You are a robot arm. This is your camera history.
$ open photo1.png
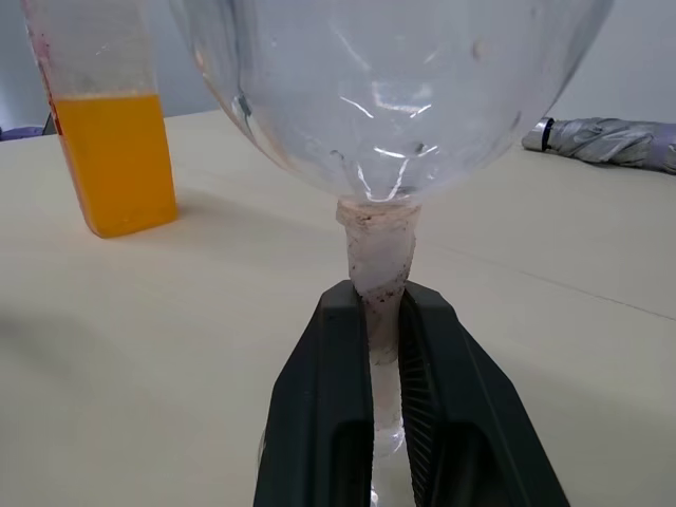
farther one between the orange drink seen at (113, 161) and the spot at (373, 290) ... orange drink seen at (113, 161)
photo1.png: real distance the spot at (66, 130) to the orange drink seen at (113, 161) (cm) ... 3.0
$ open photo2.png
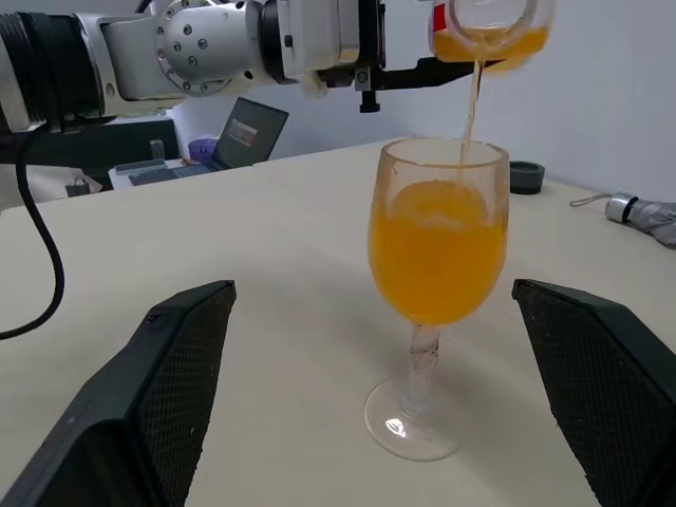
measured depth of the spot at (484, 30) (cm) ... 18.8
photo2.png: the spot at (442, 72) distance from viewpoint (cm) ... 24.8
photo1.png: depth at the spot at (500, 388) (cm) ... 6.5
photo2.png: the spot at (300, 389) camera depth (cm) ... 29.4
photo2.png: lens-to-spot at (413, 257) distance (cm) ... 19.8
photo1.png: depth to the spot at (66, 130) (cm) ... 23.7
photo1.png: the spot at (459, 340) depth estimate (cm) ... 7.2
